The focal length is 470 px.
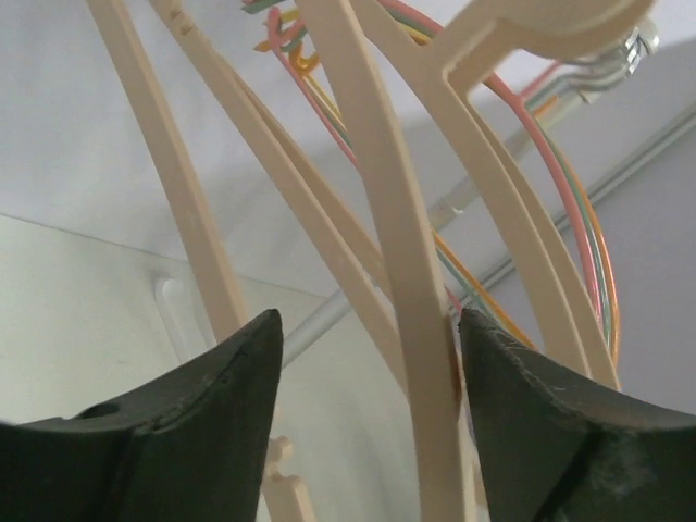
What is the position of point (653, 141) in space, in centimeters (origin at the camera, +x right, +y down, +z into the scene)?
(56.3, -22.0, 82.4)

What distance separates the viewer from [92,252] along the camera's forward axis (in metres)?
0.60

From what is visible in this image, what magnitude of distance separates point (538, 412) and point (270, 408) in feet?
0.26

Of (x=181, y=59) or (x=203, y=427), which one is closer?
(x=203, y=427)

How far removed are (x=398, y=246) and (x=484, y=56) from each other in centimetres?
14.3

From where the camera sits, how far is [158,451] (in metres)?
0.07

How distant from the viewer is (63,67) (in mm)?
450

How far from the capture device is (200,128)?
540mm

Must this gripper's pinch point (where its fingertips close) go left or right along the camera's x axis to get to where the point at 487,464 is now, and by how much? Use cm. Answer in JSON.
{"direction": "right", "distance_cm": 2.7}

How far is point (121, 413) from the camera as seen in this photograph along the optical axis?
7.2 cm

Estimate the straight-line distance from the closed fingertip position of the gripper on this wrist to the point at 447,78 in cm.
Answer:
13.0

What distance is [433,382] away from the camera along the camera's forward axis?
0.13 meters

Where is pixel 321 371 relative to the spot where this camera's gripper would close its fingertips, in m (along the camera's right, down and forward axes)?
(-0.049, 0.156, 0.591)

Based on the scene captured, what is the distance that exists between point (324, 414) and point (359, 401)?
0.292ft

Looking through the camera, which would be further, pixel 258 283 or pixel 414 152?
pixel 258 283

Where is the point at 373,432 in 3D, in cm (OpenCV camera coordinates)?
(4.1, 26.8, 72.8)

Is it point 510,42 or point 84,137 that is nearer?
point 510,42

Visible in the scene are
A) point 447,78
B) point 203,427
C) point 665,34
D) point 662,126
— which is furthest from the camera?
point 662,126

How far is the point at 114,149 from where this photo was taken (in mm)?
528

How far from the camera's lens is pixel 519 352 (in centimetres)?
10.0

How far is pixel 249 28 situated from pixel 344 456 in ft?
1.78

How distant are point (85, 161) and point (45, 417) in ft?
0.88

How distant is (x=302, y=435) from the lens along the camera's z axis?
626mm

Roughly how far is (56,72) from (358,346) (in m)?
0.60

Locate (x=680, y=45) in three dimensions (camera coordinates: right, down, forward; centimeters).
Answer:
(50.3, -32.7, 67.2)

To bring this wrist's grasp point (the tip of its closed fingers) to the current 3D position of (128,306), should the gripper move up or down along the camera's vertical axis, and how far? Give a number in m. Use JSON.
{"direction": "down", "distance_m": 0.036}

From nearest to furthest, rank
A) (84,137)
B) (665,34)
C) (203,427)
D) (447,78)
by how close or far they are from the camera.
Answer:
(203,427), (447,78), (84,137), (665,34)
